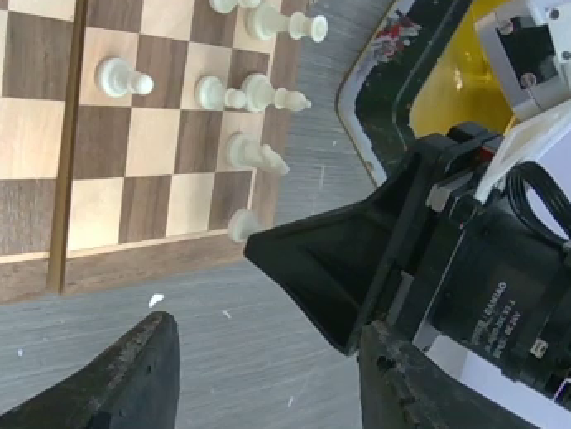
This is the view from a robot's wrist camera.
Is point (x=154, y=360) or is point (x=25, y=386) the farther one from the camera?
Answer:
Point (x=25, y=386) is further away.
At what distance from the camera does point (x=300, y=262) appear? Round it.
Answer:
It's about 33cm away.
In this photo, does point (x=123, y=390) lie less than 16cm from the point the shot was taken from?
Answer:
yes
For this image, determine the depth of point (x=340, y=237). Round it.
Answer:
I'd estimate 31cm.
